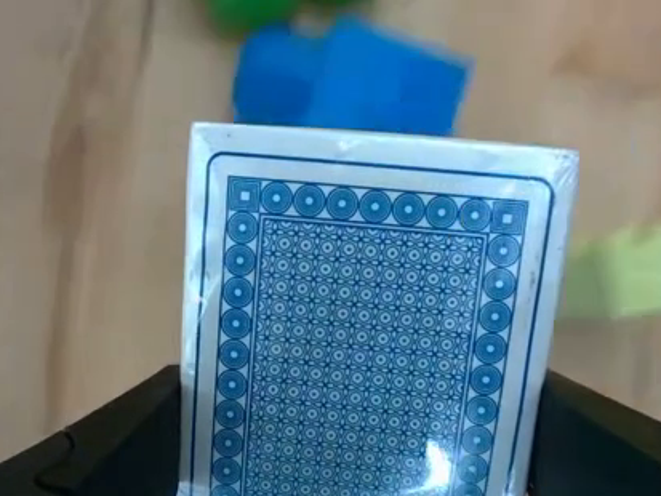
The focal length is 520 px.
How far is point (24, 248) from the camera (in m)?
0.149
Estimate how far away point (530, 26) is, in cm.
17.3
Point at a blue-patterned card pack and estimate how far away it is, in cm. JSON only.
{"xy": [370, 376], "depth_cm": 8.9}
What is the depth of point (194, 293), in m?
0.089
